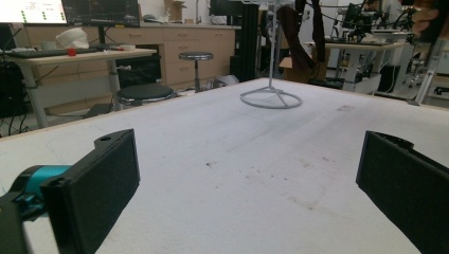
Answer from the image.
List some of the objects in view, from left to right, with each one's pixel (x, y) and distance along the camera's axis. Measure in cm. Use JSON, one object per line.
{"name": "black computer keyboard", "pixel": [23, 54], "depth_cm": 117.4}
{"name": "white desk", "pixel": [41, 97], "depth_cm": 153.9}
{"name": "white plastic bag", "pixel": [75, 37], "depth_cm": 153.9}
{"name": "round black stool", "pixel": [138, 94], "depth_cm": 127.4}
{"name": "round black stool", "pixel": [196, 56], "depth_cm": 193.8}
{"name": "white desk", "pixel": [220, 173], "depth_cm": 25.6}
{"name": "white wire stand", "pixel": [286, 101], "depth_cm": 52.2}
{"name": "white desk", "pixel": [370, 87], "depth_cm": 230.6}

